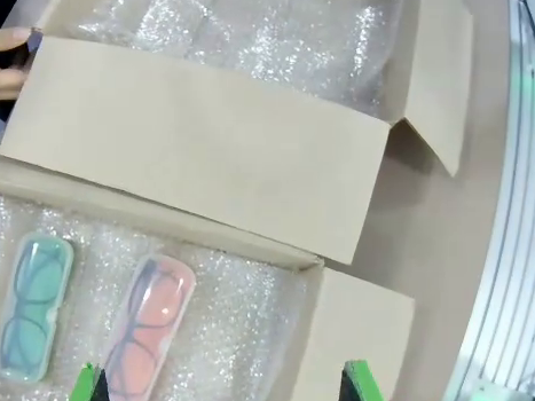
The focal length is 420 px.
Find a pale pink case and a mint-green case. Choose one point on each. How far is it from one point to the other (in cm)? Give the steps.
Pale pink case: at (147, 327), depth ≈ 42.2 cm
Mint-green case: at (33, 307), depth ≈ 42.8 cm
Gap across the image ≈ 12.9 cm
Depth gap = 42.8 − 42.2 = 0.6 cm
Distance = √(gap across the image² + depth gap²) = √(12.9² + 0.6²) = 12.9 cm
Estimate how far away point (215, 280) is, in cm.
42.1
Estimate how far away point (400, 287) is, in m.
0.409
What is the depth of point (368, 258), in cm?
41.4
